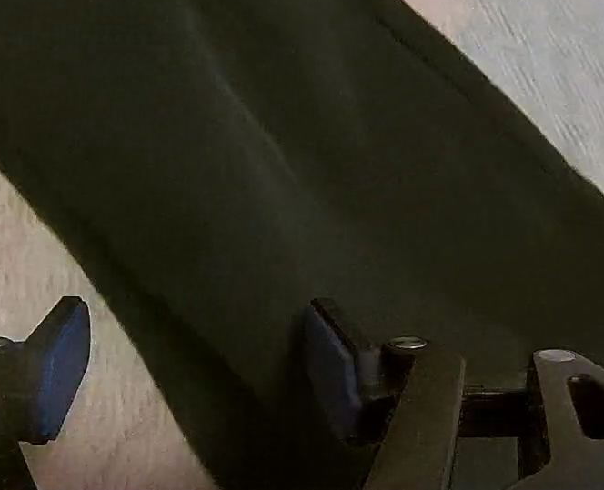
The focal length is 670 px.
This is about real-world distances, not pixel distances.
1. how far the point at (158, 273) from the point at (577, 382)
Estimated: 9.4 centimetres.
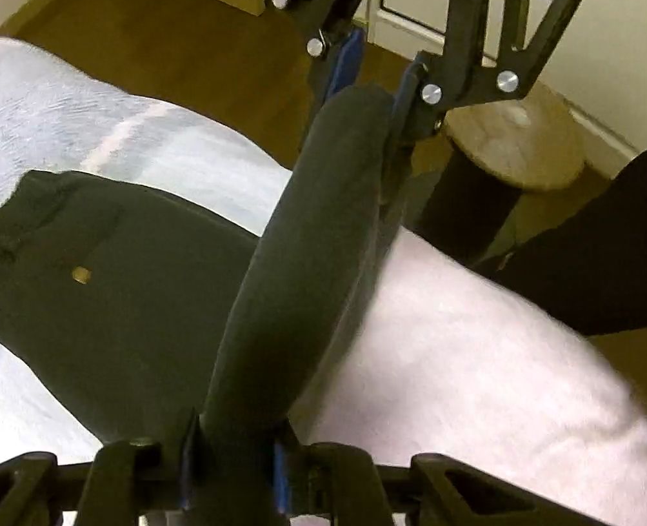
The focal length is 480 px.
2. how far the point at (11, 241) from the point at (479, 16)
Estimated: 42.0 centimetres.
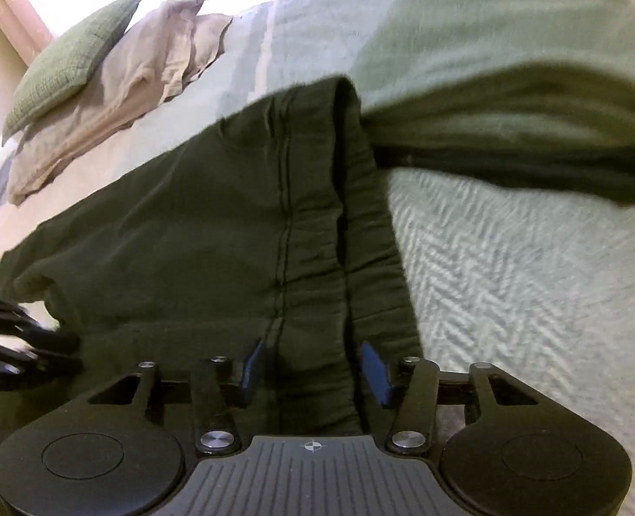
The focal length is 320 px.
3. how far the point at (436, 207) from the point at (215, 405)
Estimated: 18.8 centimetres.
